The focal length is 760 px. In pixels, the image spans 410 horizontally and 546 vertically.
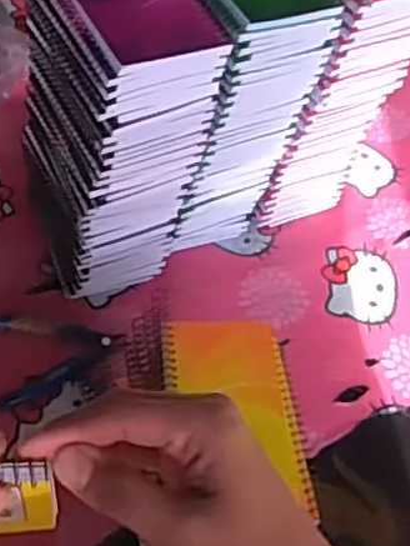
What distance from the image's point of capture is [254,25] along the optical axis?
494 mm

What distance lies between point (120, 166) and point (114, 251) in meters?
0.12

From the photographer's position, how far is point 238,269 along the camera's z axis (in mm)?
736

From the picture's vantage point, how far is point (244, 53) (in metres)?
0.51

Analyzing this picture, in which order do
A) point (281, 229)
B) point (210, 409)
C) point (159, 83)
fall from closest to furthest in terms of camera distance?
point (210, 409), point (159, 83), point (281, 229)

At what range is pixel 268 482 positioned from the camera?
321mm

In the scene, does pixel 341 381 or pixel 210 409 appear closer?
pixel 210 409

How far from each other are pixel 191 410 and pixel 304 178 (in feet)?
1.46

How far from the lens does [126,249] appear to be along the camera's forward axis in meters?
0.65

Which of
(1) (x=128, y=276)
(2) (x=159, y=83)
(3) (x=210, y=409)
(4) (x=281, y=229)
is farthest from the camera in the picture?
(4) (x=281, y=229)

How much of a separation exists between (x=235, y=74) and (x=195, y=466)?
302mm

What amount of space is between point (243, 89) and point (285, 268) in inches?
9.72

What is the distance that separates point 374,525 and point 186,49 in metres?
0.40

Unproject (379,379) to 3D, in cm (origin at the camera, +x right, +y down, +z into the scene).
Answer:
(15.1, 9.1, 70.3)

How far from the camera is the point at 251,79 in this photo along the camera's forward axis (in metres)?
0.54

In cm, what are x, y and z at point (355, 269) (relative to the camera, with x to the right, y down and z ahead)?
(14.4, -0.6, 76.3)

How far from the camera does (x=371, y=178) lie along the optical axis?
2.734 ft

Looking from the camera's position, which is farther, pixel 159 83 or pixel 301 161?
pixel 301 161

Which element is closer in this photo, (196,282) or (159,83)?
(159,83)

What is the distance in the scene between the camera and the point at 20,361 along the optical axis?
0.64 meters

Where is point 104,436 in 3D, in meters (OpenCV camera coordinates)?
(-0.042, 0.067, 0.318)

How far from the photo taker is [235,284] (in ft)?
2.37

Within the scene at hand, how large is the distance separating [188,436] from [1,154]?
1.698 feet
